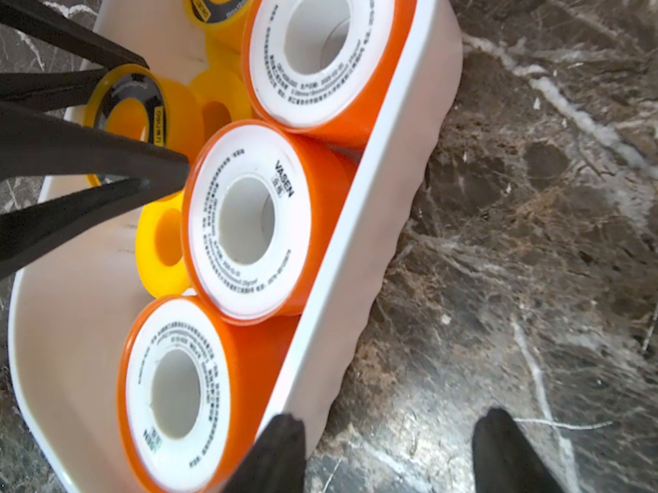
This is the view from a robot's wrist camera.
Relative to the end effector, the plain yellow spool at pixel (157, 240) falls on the left.
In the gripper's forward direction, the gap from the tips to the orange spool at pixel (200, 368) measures 6 centimetres.
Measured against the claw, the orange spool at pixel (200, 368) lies left.
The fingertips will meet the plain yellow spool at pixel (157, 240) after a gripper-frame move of 12 centimetres left, 4 centimetres down and 13 centimetres forward.
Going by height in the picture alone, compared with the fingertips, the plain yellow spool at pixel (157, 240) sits higher.
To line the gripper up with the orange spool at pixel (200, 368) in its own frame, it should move 7 centimetres left and 4 centimetres down.
